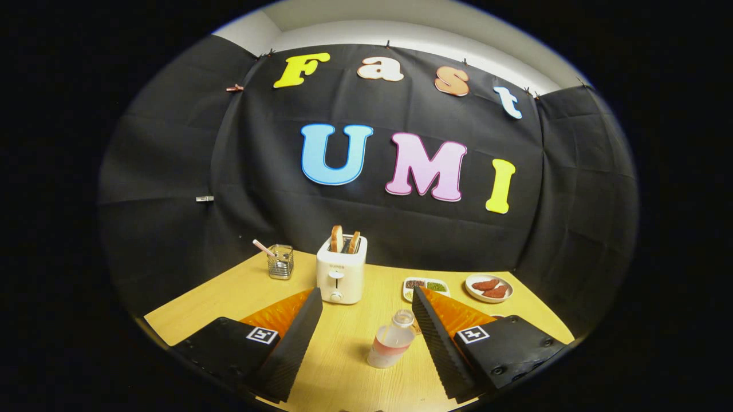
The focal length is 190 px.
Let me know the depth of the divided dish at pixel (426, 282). 579 millimetres
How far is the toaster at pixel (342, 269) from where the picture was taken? 409 millimetres
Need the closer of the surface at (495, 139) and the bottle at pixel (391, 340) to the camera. The bottle at pixel (391, 340)
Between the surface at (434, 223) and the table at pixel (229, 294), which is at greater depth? The surface at (434, 223)
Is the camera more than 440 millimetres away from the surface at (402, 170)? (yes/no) Yes
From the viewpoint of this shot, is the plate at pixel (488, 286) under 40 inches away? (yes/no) Yes
